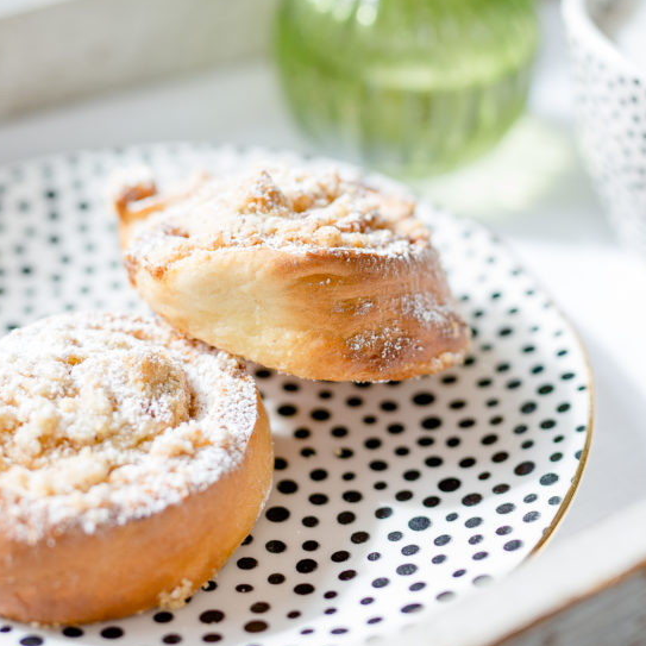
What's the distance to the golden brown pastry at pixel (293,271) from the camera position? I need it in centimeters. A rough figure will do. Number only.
41

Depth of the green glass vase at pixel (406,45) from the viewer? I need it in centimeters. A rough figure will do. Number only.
52

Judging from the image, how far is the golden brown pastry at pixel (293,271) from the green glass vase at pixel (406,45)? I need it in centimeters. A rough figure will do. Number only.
14

